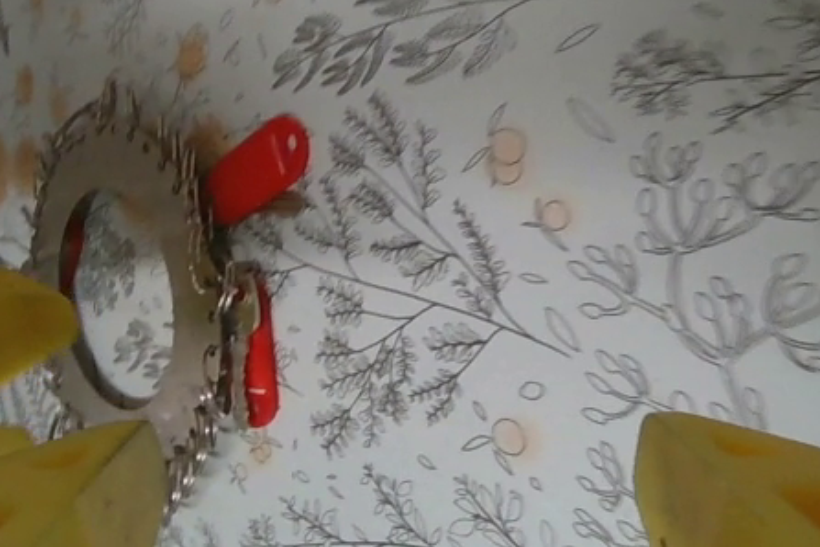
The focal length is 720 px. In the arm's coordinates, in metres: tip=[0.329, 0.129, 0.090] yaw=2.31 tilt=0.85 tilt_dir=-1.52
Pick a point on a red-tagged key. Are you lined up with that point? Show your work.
Red-tagged key: pixel (265, 166)
Where the gripper would land, going straight down: (636, 355)
Gap right in the image ≈ -0.113 m
Gap up in the image ≈ 0.046 m
Image right, in the arm's axes = (cos(yaw), sin(yaw)) = (cos(2.31), sin(2.31)) = (-0.674, 0.739)
Image up, in the arm's axes = (-sin(yaw), cos(yaw)) = (-0.739, -0.674)
Move = gap right * image right + gap up * image up = -0.113 * (-0.674, 0.739) + 0.046 * (-0.739, -0.674) = (0.042, -0.115) m
Goal = tip + move = (0.329, 0.129) + (0.042, -0.115) = (0.371, 0.014) m
Length of the move = sqrt(0.042^2 + (-0.115)^2) = 0.122 m
Lined up (within 0.02 m)? 0.122 >= 0.02, so no
